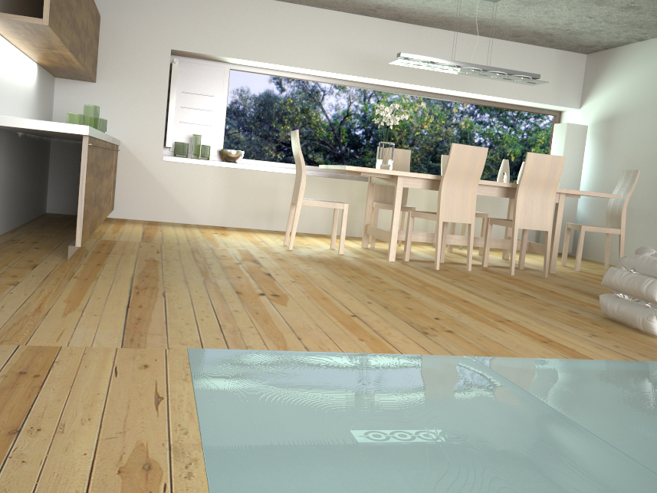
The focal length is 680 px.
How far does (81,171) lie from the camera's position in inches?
159

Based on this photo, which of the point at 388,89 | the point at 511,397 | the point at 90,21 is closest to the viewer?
the point at 511,397

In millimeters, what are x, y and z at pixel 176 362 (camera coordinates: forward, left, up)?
(2259, 499, -380)

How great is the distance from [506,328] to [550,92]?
5569mm

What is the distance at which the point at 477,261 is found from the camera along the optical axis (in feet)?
21.1

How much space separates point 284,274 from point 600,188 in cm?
487

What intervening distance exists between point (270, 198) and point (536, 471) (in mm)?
6018

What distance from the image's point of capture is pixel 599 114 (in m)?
7.83

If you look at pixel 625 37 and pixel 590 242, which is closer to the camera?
pixel 625 37

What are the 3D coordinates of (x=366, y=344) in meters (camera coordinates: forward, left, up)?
(2.74, -0.15, -0.40)

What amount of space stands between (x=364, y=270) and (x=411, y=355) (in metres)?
2.35

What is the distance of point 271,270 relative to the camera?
452cm

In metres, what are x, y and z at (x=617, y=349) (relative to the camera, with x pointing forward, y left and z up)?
(3.12, -1.34, -0.48)

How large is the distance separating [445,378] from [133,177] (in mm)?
5430

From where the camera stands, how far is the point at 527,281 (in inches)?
208

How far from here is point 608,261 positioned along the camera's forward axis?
267 inches

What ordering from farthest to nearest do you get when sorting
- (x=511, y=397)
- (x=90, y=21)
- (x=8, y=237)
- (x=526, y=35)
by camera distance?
(x=526, y=35) → (x=90, y=21) → (x=8, y=237) → (x=511, y=397)

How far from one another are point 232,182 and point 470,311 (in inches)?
164

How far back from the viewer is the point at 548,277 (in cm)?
570

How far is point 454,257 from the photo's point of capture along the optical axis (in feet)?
21.6

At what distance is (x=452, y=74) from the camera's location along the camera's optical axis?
25.5 ft

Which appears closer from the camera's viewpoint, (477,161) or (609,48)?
(477,161)

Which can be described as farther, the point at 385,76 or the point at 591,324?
the point at 385,76
